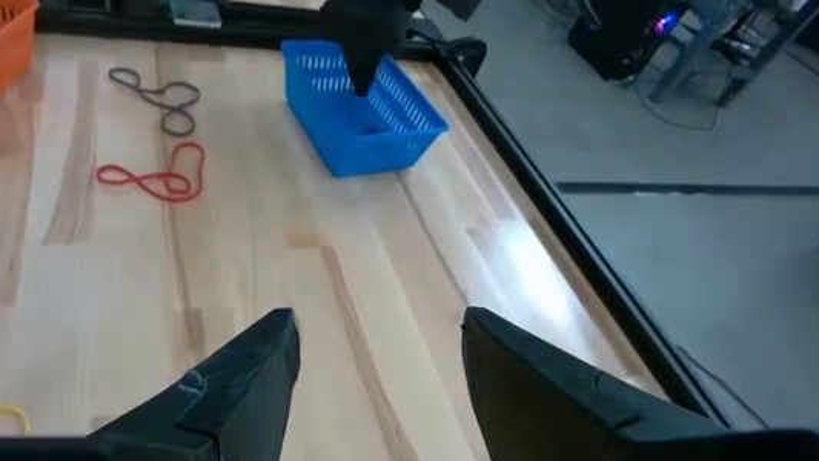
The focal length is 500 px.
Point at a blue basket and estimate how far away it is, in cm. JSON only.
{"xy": [369, 143], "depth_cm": 42.6}
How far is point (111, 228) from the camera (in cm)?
36.3
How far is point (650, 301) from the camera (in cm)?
174.3
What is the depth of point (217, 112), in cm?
48.1
